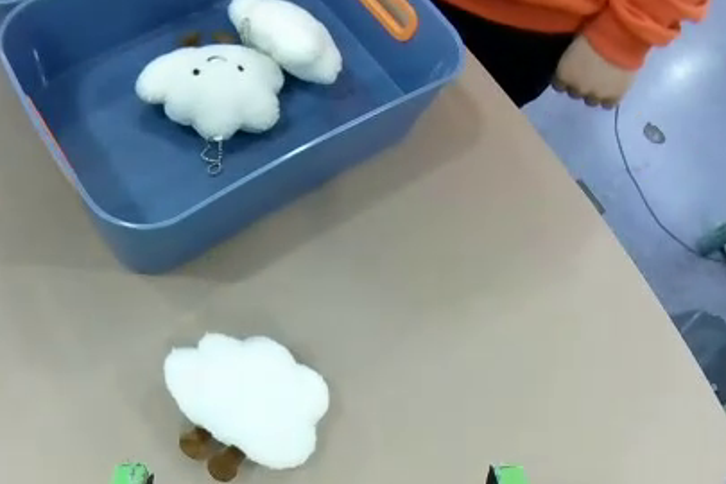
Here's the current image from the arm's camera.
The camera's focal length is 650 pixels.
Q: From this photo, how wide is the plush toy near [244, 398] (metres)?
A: 0.087
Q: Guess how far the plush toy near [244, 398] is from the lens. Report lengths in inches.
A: 15.0
